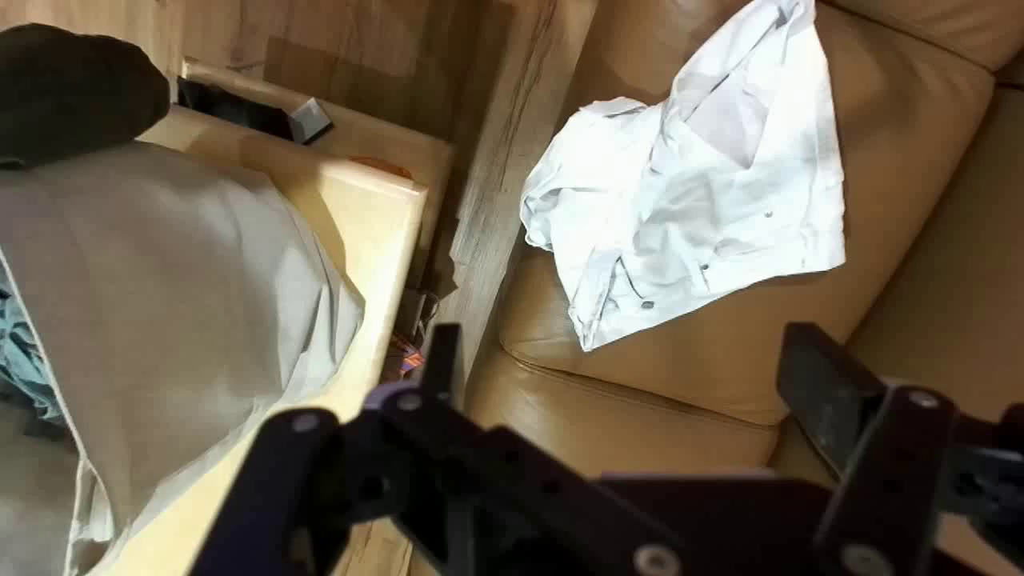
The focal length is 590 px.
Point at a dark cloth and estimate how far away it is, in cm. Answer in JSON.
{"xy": [83, 85], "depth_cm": 54.8}
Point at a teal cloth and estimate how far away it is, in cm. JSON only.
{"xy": [22, 366], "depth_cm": 62.6}
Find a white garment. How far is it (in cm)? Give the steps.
Location: (684, 189)
Endpoints: (524, 225), (834, 120)
Span in pixels = √((834 − 524)² + (225 − 120)²) = 327 px
Physical span ≈ 39.3 cm
Depth = focal length × physical span / span in pixels = 590 × 39.3 / 327 = 70.9 cm
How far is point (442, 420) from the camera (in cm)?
11.0
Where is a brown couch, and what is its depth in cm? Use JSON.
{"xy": [656, 405], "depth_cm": 94.4}
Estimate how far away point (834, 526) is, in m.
0.075
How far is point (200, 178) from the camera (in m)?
0.666
